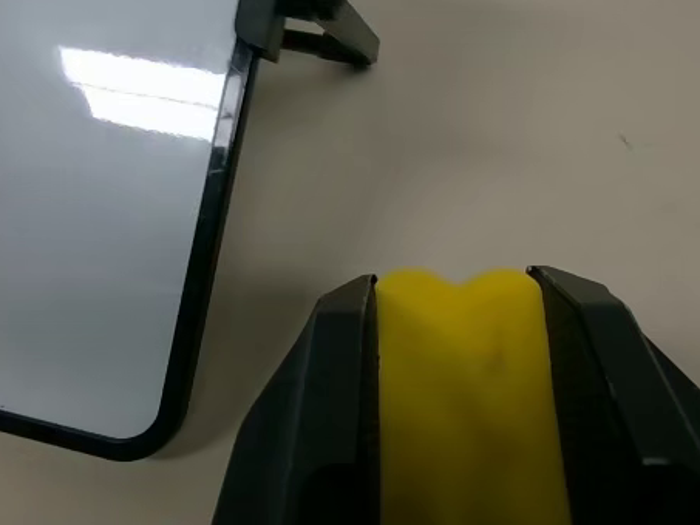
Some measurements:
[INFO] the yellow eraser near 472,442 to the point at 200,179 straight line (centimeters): 9
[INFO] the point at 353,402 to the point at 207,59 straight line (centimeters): 10
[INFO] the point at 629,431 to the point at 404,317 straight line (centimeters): 4
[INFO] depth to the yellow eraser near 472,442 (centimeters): 8
